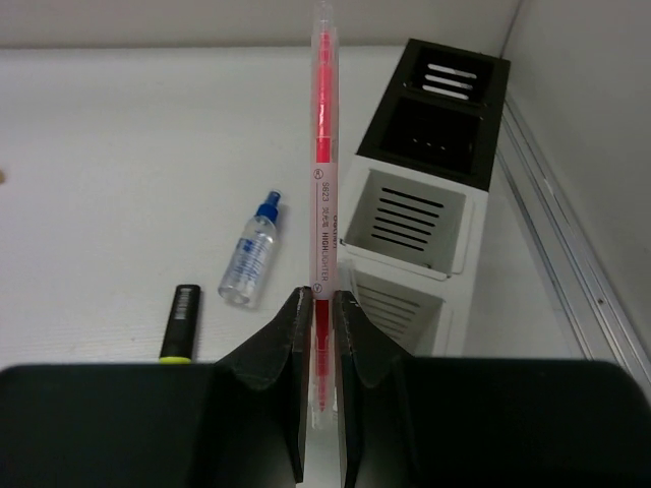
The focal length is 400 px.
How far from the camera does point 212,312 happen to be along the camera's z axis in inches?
14.76

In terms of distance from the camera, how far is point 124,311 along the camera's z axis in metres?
0.373

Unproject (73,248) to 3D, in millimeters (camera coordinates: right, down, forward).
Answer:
(-256, 6, 410)

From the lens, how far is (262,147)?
0.501 m

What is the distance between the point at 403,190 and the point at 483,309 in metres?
0.158

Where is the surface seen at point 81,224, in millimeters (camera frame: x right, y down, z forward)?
(-258, -20, 427)

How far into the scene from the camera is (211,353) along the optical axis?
35.4cm

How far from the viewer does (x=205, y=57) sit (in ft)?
1.993

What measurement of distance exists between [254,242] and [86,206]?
8.14 inches

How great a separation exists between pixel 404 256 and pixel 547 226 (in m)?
0.208

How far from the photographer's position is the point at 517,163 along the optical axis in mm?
527

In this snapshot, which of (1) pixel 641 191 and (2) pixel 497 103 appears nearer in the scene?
(2) pixel 497 103

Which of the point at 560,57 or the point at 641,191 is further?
the point at 560,57

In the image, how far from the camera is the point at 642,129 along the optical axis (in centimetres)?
40.9

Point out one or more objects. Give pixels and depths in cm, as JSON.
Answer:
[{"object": "thin red pen", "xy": [322, 153], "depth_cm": 12.9}, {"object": "organizer", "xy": [407, 216], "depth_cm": 33.4}]

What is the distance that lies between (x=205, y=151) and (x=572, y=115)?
1.531 feet

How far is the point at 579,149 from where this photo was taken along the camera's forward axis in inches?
19.63

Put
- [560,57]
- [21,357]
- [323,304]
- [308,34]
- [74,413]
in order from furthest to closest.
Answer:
[308,34]
[560,57]
[21,357]
[323,304]
[74,413]
